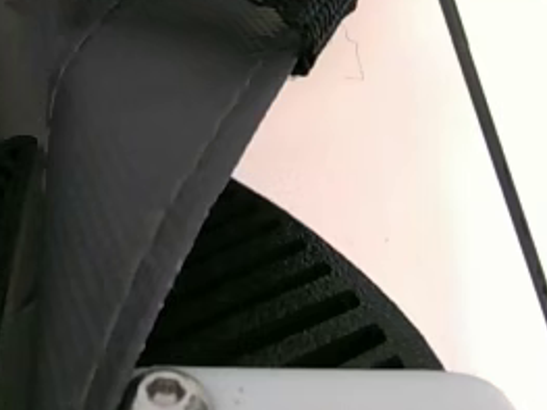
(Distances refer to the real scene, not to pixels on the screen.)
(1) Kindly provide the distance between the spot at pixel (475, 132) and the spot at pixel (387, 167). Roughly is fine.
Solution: 10 cm
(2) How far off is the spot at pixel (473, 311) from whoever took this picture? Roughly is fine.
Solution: 53 cm
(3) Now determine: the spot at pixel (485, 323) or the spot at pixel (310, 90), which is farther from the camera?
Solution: the spot at pixel (485, 323)
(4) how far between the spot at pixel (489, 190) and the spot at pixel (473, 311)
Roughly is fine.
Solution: 8 cm
